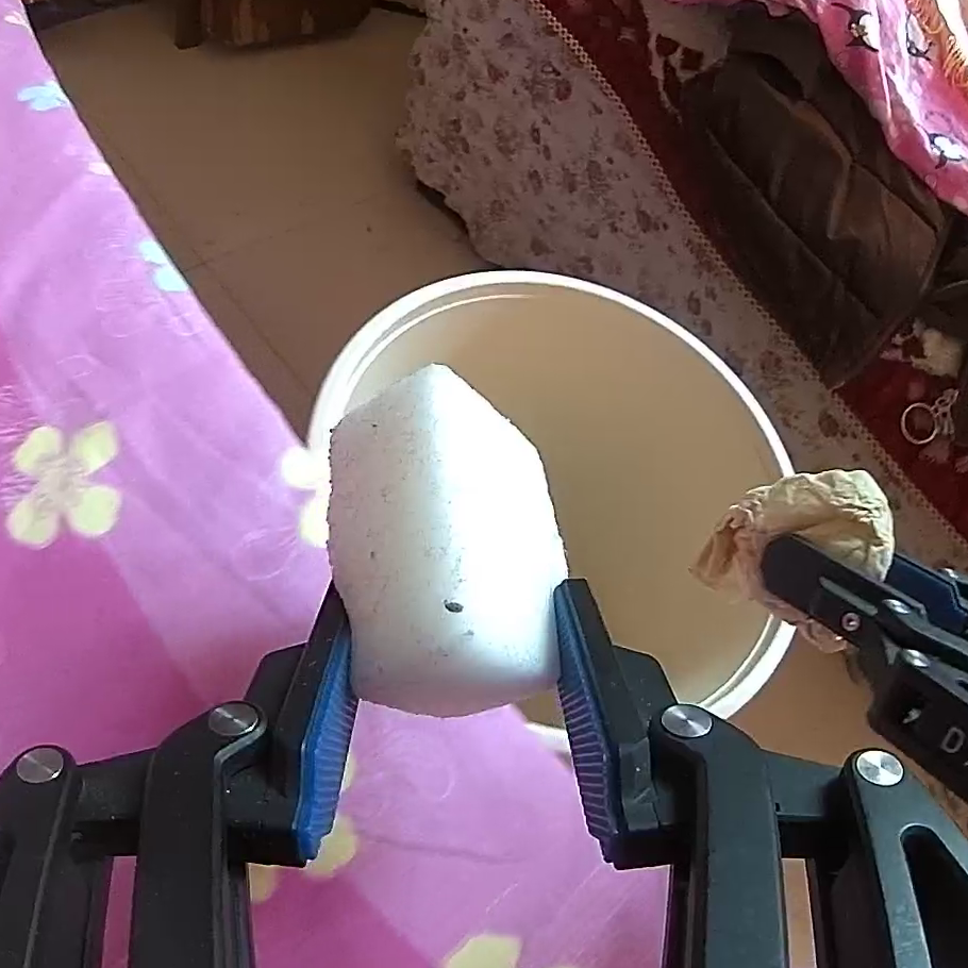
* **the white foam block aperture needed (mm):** 40
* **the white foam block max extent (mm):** 61
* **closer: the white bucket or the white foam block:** white foam block
